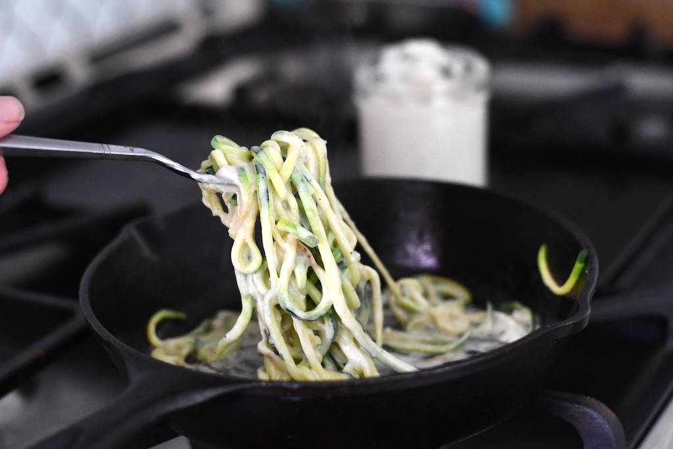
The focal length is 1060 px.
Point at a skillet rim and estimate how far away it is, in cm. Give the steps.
Location: (386, 380)
Endpoints: (87, 319), (588, 303)
Apparent size = √((588 − 87)² + (319 − 303)²) = 501 px
Physical size ≈ 24.0 cm
Depth = focal length × physical size ÷ apparent size = 1060 × 24.0 ÷ 501 = 50.8 cm
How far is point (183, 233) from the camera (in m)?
0.677
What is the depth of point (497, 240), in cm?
69.1
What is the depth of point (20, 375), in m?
0.656
